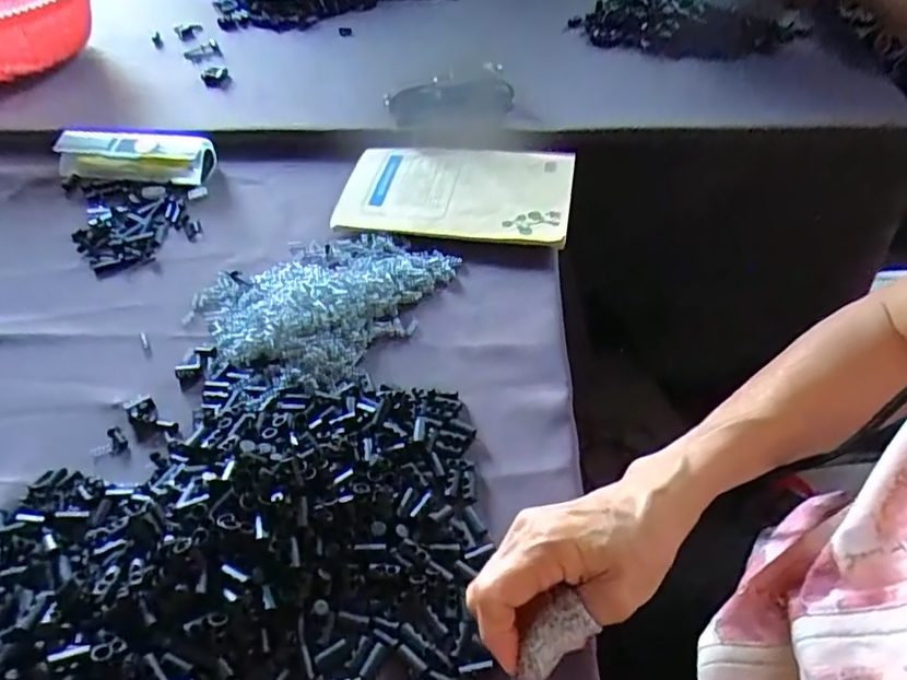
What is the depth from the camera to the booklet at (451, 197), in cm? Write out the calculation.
Opposite edges: (344, 185), (570, 202)
Real size across the view ~ 20.8 cm
Size in pixels = sqrt((570 - 344)**2 + (202 - 185)**2) = 227 px
Focal length ~ 630 px
Distance = focal length * real size / size in pixels = 630 * 20.8 / 227 = 57.7 cm
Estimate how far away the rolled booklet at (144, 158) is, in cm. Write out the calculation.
Opposite edges: (52, 150), (216, 161)
Real size across the view ~ 16.5 cm
Size in pixels = sqrt((216 - 52)**2 + (161 - 150)**2) = 164 px
Distance = focal length * real size / size in pixels = 630 * 16.5 / 164 = 63.4 cm
